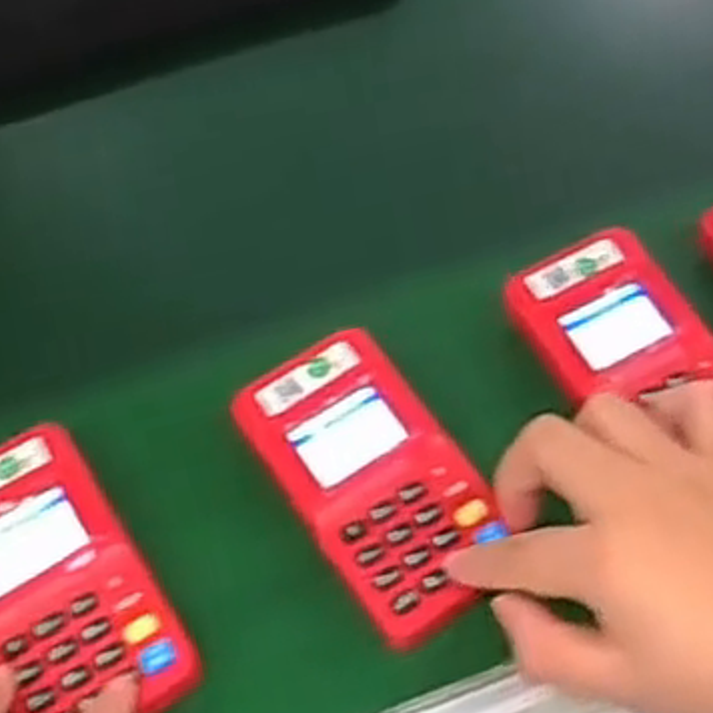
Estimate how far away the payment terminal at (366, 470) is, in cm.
49.9
